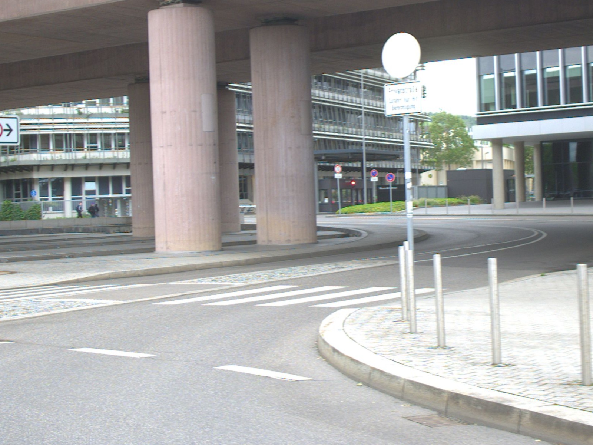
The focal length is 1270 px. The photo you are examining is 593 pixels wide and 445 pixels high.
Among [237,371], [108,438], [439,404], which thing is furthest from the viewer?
[237,371]

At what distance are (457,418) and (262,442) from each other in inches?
63.2

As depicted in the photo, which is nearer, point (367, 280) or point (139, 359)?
point (139, 359)

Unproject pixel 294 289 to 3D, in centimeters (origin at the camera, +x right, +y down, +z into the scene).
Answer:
(-5, 128, 2433)

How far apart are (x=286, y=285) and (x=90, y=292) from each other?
12.9 ft

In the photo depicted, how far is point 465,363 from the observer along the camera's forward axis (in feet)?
37.4

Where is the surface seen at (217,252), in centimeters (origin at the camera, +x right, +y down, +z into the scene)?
(-234, 89, 3764)

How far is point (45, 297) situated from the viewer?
2441 centimetres

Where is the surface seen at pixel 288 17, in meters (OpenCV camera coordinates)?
(-0.28, -6.70, 41.93)

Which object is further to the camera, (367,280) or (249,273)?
(249,273)

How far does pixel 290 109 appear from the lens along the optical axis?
41.4 m

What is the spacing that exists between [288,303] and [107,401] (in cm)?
1035

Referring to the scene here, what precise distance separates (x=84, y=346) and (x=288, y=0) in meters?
24.7

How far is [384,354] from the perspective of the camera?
1228cm

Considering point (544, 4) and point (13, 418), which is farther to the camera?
point (544, 4)

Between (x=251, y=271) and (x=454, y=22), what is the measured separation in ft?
74.5

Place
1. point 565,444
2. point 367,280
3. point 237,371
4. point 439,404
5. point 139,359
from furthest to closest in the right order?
point 367,280, point 139,359, point 237,371, point 439,404, point 565,444

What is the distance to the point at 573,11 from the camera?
1819 inches

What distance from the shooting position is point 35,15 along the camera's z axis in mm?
41613

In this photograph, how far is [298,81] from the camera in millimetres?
41412

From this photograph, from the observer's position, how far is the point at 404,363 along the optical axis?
11550mm

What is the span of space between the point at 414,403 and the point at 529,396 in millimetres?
1090

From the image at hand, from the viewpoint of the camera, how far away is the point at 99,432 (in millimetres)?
9356
